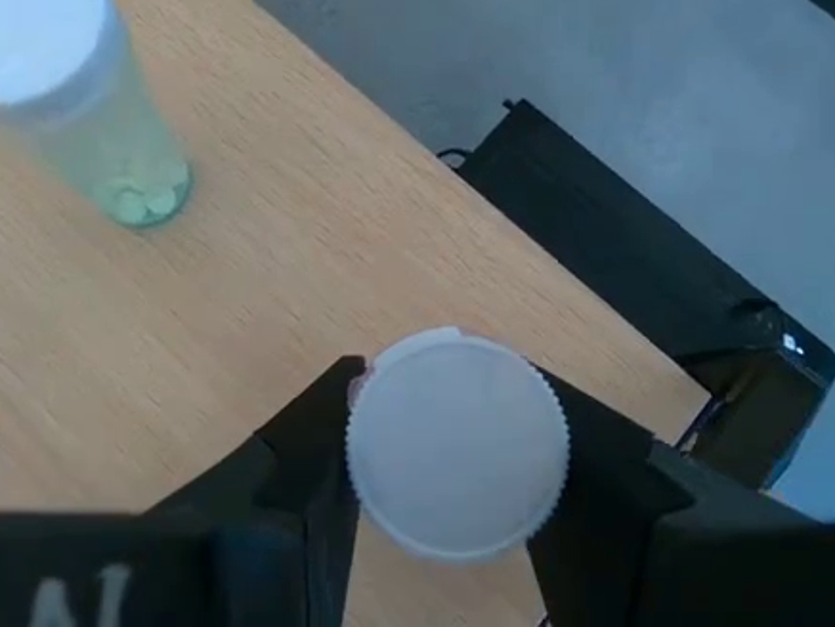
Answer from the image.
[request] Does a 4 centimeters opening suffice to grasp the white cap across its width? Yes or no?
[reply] yes
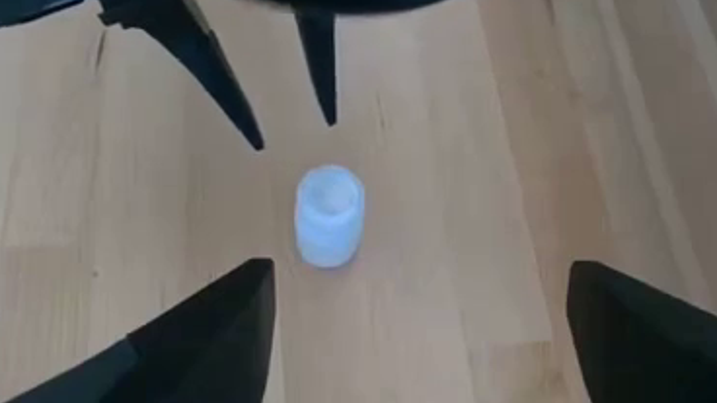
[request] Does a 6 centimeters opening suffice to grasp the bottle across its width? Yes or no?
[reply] yes
